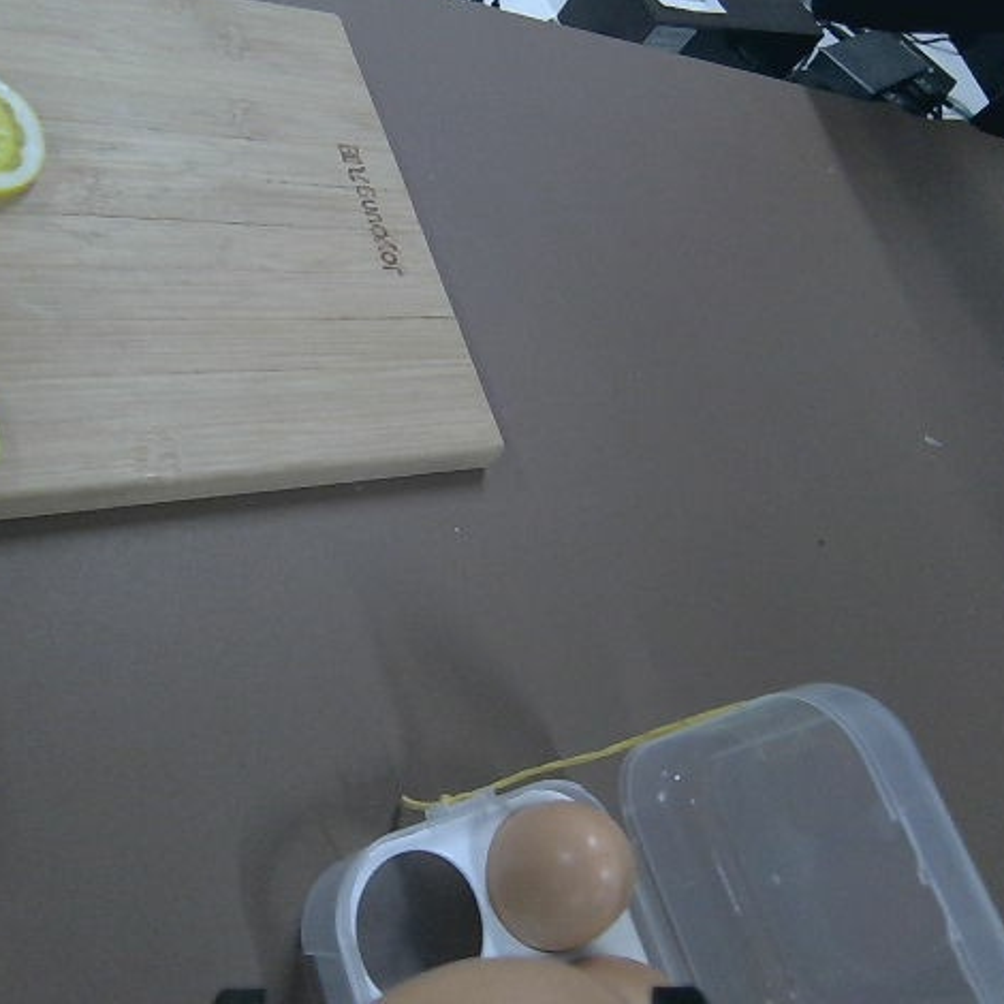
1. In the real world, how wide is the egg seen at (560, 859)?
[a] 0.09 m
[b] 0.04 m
b
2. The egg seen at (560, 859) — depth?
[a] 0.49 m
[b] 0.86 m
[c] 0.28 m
c
